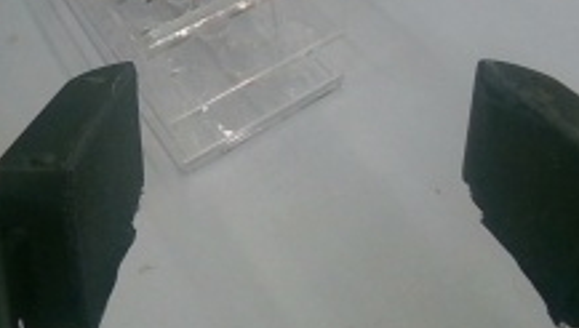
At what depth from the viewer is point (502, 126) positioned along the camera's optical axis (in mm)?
91

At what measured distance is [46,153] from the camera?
0.072 meters

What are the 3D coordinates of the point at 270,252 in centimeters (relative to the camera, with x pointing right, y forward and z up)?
(-0.7, 21.5, -3.2)

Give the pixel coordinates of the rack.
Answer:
(233, 44)

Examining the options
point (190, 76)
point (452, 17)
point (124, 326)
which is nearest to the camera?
point (124, 326)

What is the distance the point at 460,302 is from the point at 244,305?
0.240 feet

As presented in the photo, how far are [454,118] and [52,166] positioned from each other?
0.200m

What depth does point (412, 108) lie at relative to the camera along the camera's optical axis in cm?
24.7

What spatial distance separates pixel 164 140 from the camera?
241 mm

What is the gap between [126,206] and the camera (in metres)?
0.091

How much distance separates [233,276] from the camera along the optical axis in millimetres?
210

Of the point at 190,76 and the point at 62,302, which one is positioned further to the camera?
the point at 190,76

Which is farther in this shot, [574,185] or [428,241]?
[428,241]

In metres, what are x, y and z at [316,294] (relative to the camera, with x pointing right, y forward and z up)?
(0.009, 0.206, -0.045)

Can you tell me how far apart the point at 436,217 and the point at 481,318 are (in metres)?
0.038

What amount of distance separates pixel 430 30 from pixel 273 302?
147 mm

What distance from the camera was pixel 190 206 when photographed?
22.6 centimetres

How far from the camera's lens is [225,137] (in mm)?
239
